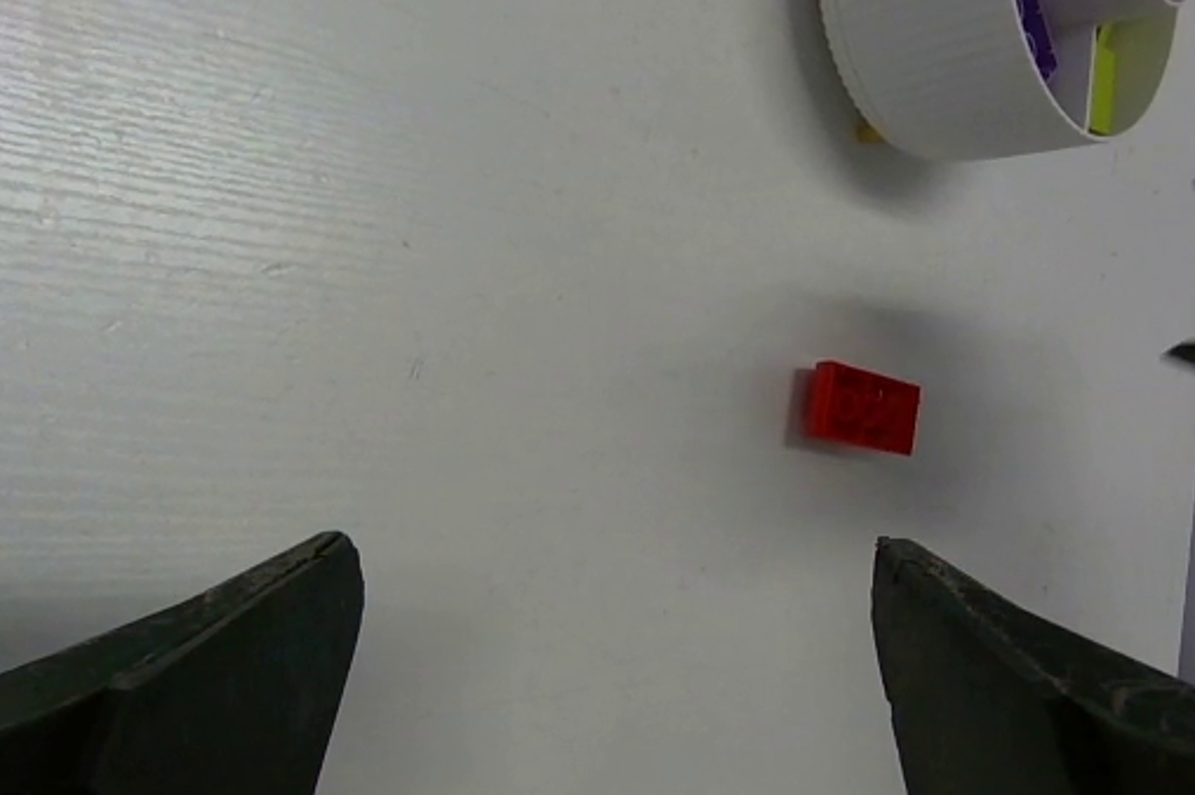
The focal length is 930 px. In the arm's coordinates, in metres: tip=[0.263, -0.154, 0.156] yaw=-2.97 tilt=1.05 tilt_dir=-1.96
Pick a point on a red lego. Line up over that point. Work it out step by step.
Red lego: pixel (859, 408)
Going straight down, the gripper lands at: (278, 490)
Gap right in the picture ≈ 0.231 m
Gap up in the picture ≈ 0.020 m
Picture right, in the arm's axes = (cos(yaw), sin(yaw)) = (cos(-2.97), sin(-2.97)) = (-0.985, -0.171)
Picture up, in the arm's axes = (-sin(yaw), cos(yaw)) = (0.171, -0.985)
Move = gap right * picture right + gap up * picture up = 0.231 * (-0.985, -0.171) + 0.020 * (0.171, -0.985) = (-0.224, -0.059) m
Target = tip + move = (0.263, -0.154) + (-0.224, -0.059) = (0.039, -0.213) m
Distance to move = sqrt((-0.224)^2 + (-0.059)^2) = 0.232 m
Lined up already (within 0.02 m)? 0.232 >= 0.02, so no
